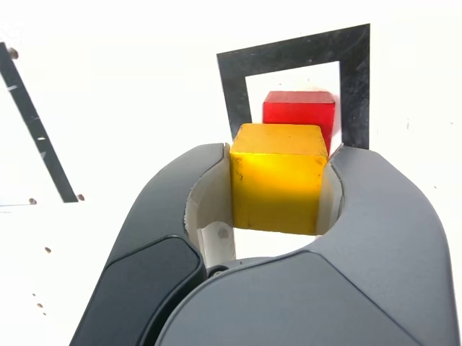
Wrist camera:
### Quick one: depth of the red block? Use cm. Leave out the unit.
14.8

